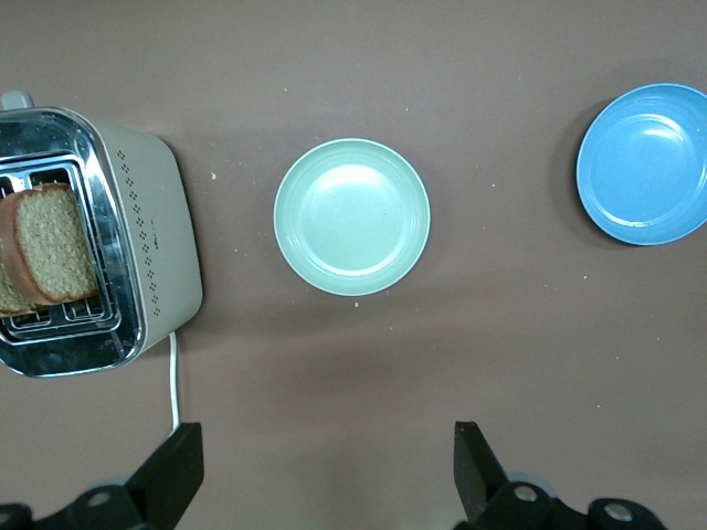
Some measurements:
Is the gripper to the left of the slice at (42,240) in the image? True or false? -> false
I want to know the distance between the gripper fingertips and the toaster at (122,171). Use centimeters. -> approx 36.1 cm
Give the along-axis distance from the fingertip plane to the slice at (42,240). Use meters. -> It's 0.209 m.
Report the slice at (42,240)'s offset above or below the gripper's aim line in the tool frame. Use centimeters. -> Move the gripper 7.0 cm up.
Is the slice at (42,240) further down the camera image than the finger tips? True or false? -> False.
